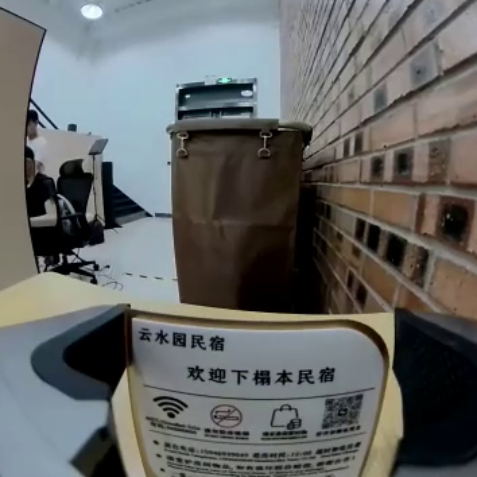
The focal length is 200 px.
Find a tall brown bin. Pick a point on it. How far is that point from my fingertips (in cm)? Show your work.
Where the fingertips would meet: pixel (245, 305), depth ≈ 10.7 cm
Tall brown bin: pixel (233, 206), depth ≈ 51.4 cm
Ahead = object depth - fingertip depth = 51.4 - 10.7 = 40.7 cm
Right of the fingertips ≈ -5.5 cm
Down from the fingertips ≈ -6.2 cm
Straight-line distance = sqrt(ahead^2 + right^2 + down^2) = sqrt(40.7^2 + (-5.5)^2 + (-6.2)^2) = 41.5 cm
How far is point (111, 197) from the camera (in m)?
3.155
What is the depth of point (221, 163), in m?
0.509
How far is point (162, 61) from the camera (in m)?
3.780
